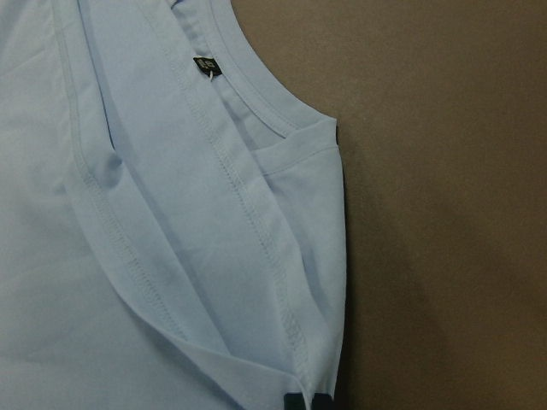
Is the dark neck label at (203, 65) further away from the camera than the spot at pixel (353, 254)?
yes
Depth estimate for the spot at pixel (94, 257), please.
23.7 cm
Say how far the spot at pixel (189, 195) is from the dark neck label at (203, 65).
9.2 cm
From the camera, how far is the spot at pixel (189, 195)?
23.5 cm
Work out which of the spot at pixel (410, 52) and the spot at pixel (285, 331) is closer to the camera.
the spot at pixel (285, 331)
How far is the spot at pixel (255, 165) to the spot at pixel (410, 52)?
11.1 cm
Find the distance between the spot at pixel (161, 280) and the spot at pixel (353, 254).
10.7 cm
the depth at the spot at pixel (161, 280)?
22.2 cm
